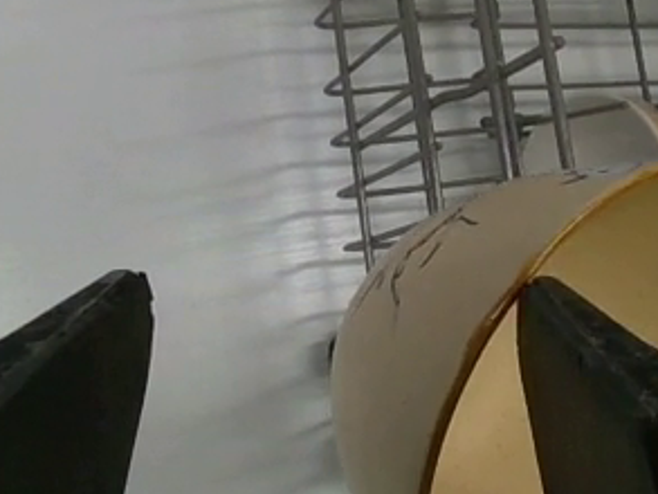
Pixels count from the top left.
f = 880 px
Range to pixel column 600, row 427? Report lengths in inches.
About 3.7 inches.
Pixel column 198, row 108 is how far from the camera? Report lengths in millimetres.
About 497 millimetres.
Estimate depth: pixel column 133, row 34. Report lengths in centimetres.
About 49.2 centimetres.
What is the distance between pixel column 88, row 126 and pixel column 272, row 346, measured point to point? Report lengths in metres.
About 0.156 metres.
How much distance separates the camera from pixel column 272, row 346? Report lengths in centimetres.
About 49.1 centimetres.
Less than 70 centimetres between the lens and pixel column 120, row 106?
Yes.
